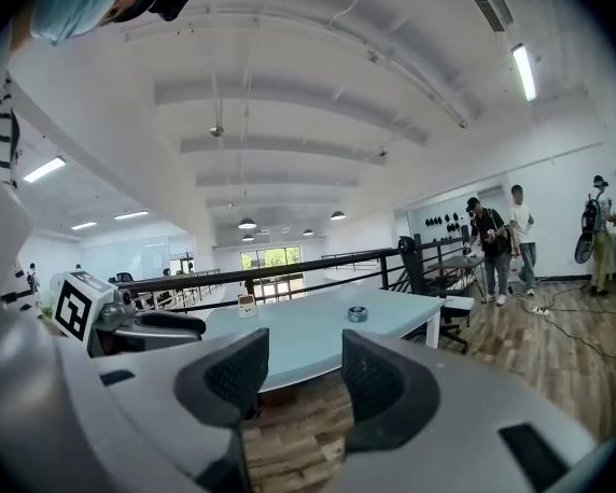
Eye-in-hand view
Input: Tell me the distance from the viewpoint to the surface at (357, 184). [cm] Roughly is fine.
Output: 623 centimetres.
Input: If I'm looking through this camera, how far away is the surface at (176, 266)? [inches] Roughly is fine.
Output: 179 inches.
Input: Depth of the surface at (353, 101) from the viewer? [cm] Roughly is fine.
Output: 245 centimetres.
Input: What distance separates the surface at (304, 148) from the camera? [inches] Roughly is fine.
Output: 150 inches.
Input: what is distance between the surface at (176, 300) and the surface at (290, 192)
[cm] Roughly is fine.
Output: 500 centimetres.
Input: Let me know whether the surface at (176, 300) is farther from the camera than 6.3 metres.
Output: No.
